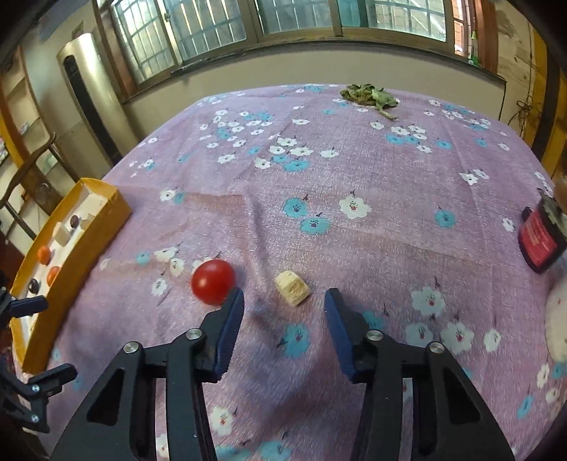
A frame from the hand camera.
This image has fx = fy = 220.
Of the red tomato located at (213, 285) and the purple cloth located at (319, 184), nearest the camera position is the red tomato.
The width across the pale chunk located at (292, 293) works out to 2cm.
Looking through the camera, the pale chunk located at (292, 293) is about 12cm away.
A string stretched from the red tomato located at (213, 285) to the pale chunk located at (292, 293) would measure 5cm.
